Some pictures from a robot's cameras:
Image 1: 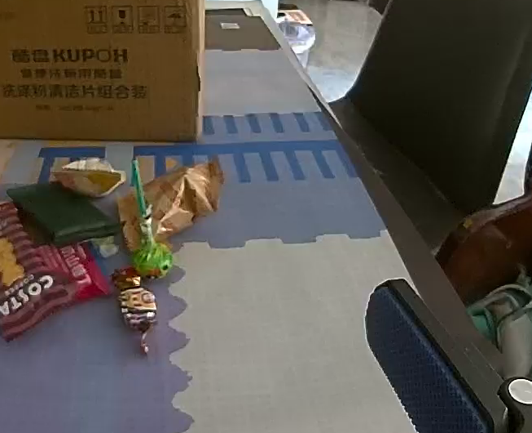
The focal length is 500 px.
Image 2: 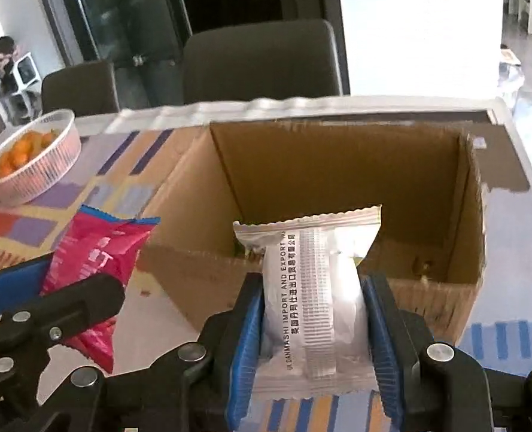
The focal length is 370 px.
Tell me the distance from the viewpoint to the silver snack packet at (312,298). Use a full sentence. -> The range from the camera to the silver snack packet at (312,298) is 10 cm.
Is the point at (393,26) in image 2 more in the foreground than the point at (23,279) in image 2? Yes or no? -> No
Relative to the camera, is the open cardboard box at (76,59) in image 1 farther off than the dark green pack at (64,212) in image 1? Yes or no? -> Yes
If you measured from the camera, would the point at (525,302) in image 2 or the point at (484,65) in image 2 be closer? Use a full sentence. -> Depth-wise, of the point at (525,302) in image 2 and the point at (484,65) in image 2, the nearer is the point at (525,302) in image 2.
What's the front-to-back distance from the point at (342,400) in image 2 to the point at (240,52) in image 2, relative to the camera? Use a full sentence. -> The difference in camera distance, the point at (240,52) in image 2 minus the point at (342,400) in image 2, is 47 cm.
